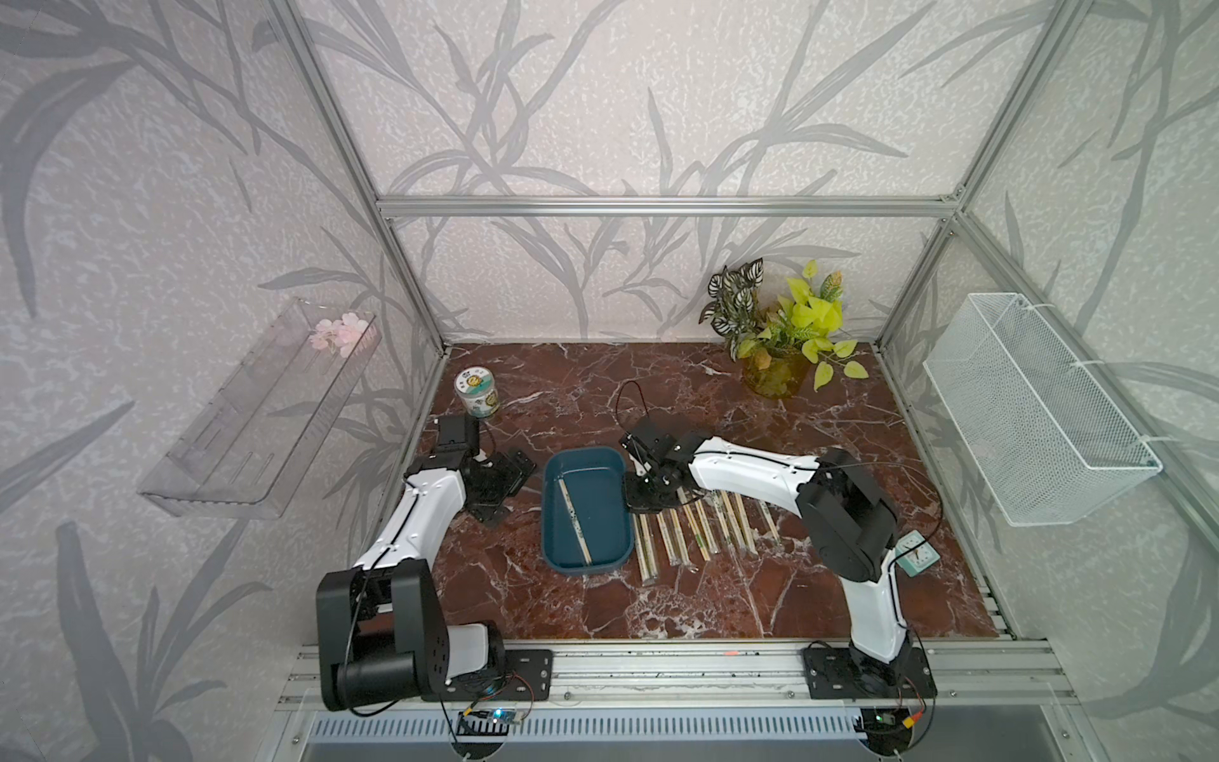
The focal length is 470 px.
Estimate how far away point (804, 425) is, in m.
1.072
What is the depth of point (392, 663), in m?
0.421
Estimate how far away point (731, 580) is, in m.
0.850
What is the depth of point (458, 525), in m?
0.918
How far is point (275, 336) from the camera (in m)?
0.721
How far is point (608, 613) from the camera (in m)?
0.815
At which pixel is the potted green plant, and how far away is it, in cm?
(774, 347), 98.8 cm
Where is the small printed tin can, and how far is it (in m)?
(475, 385), 1.035 m
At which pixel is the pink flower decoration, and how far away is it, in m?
(345, 333), 0.773 m
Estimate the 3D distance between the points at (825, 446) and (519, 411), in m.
0.696
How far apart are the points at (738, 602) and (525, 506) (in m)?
0.445
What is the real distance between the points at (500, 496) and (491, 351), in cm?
54.5
